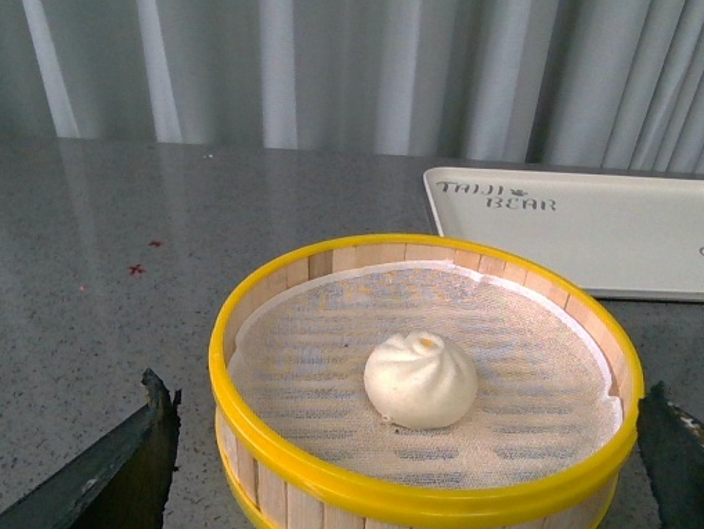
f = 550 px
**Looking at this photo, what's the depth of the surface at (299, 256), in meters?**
approximately 0.357 m

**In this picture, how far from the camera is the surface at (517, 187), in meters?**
approximately 0.674 m

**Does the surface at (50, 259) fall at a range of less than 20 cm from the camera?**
no

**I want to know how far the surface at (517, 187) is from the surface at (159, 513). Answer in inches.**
approximately 25.4 in

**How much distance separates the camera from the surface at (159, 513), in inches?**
approximately 3.5 in

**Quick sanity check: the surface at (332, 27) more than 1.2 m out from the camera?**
no

